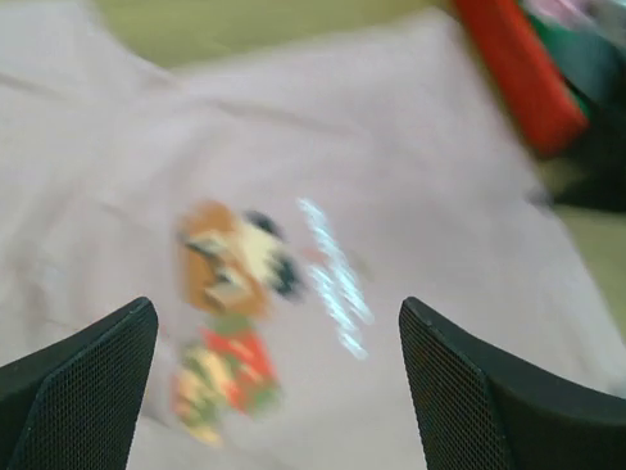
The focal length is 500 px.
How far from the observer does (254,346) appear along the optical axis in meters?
0.41

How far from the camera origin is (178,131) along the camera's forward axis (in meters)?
0.45

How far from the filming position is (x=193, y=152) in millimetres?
451

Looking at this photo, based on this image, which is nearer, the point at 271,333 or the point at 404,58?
the point at 271,333

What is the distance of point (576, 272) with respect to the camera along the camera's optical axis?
576mm

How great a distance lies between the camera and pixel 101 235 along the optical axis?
1.300 feet

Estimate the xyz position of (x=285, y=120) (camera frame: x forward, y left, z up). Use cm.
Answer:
(50.1, 2.8, 11.4)

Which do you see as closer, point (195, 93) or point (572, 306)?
point (195, 93)

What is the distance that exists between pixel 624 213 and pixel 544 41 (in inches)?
10.56

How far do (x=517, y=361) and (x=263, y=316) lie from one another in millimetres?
338

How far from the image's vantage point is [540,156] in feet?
2.01

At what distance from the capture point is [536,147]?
610mm

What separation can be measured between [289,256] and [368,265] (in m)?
0.08

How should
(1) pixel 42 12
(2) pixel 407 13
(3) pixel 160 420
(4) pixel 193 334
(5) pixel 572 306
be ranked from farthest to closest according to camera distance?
1. (2) pixel 407 13
2. (5) pixel 572 306
3. (1) pixel 42 12
4. (4) pixel 193 334
5. (3) pixel 160 420

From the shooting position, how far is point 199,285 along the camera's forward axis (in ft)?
1.35

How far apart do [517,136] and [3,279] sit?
0.56m

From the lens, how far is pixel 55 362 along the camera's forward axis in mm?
93

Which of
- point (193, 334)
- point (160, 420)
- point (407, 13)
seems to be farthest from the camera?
point (407, 13)

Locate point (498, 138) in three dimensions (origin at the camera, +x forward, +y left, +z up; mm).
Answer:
(604, -219, 115)

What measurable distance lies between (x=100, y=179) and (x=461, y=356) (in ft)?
1.25

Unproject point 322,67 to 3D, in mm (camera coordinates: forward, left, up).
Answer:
(541, -10, 179)

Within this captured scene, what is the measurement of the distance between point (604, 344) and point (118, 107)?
0.56 m

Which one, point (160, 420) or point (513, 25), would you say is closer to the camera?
point (160, 420)
